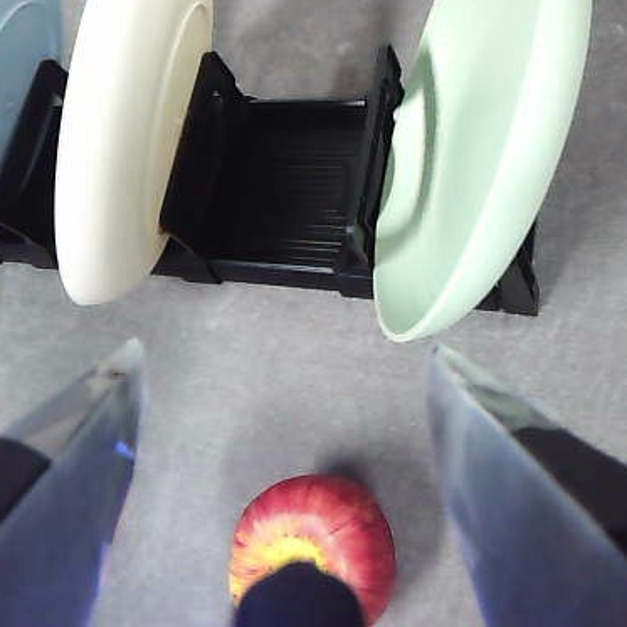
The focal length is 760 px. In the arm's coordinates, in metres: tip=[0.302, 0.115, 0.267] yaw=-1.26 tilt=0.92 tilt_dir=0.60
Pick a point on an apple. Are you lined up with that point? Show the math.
Apple: at (313, 535)
Spot straight below the gripper: (481, 531)
Offset right in the picture ≈ -0.061 m
Offset up in the picture ≈ -0.006 m
Picture right, in the arm's axes = (cos(yaw), sin(yaw)) = (cos(-1.26), sin(-1.26)) = (0.306, -0.952)
Picture up, in the arm's axes = (-sin(yaw), cos(yaw)) = (0.952, 0.306)
Move = offset right · picture right + offset up · picture up = -0.061 · (0.306, -0.952) + (-0.006) · (0.952, 0.306) = (-0.024, 0.056) m
Goal = tip + move = (0.302, 0.115) + (-0.024, 0.056) = (0.278, 0.171) m
Length of the move = √((-0.024)² + 0.056²) = 0.061 m
Lined up (within 0.02 m)? 0.061 ≥ 0.02, so no
